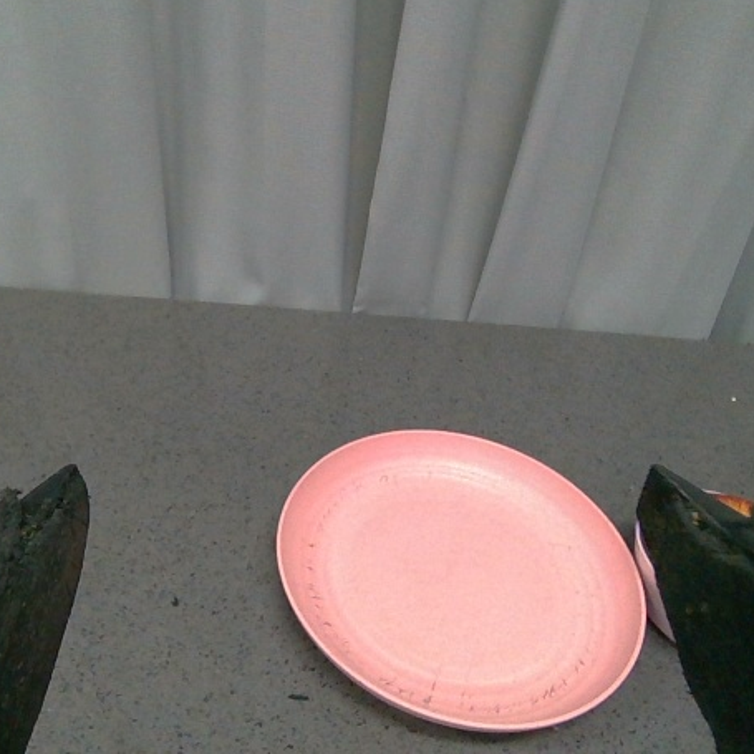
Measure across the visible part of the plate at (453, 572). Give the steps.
Actual span ≈ 21.9 cm
Opposite edges: (286, 506), (635, 655)
Apparent span = √((635 - 286)² + (655 - 506)²) = 379 px
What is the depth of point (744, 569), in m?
0.077
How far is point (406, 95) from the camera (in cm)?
58.4
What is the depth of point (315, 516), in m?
0.449
